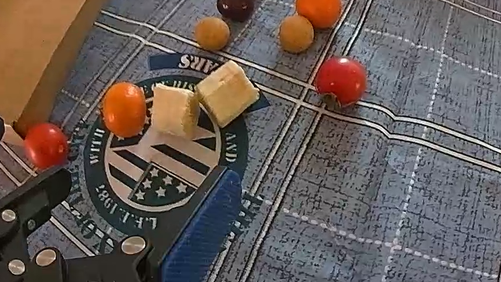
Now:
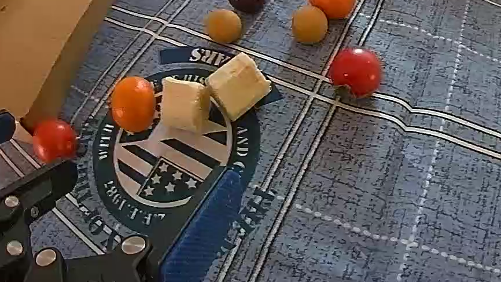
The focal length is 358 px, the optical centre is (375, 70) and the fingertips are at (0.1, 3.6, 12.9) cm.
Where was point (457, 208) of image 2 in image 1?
[439, 213]
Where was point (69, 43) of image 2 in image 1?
[60, 47]
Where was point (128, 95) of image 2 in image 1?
[119, 100]
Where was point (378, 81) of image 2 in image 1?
[362, 89]
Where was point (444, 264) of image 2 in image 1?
[426, 266]
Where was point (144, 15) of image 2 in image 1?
[133, 21]
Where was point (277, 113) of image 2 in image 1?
[264, 120]
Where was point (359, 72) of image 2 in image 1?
[345, 80]
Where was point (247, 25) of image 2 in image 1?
[235, 33]
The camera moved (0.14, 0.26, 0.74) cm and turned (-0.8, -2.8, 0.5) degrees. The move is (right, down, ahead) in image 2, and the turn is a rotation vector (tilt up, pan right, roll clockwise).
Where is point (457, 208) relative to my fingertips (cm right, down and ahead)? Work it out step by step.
In image 1: (439, 213)
Lens distortion: too large to triangulate
Depth ≈ 18.7 cm
Right of the camera ≈ 4.6 cm
Down from the camera ≈ 7.8 cm
From the fingertips = (right, down, depth) - fingertips = (4.6, 7.8, 18.7) - (0.1, 3.6, 12.9) = (4.5, 4.2, 5.8) cm
If I closed now, would that point be between the fingertips? no
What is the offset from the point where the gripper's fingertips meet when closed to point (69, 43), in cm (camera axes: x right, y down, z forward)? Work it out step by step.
In image 1: (60, 47)
Lens distortion: too large to triangulate
Depth ≈ 19.8 cm
Right of the camera ≈ -23.5 cm
Down from the camera ≈ -2.1 cm
From the fingertips = (right, down, depth) - fingertips = (-23.5, -2.1, 19.8) - (0.1, 3.6, 12.9) = (-23.6, -5.7, 6.9) cm
If I closed now, would that point be between the fingertips? no
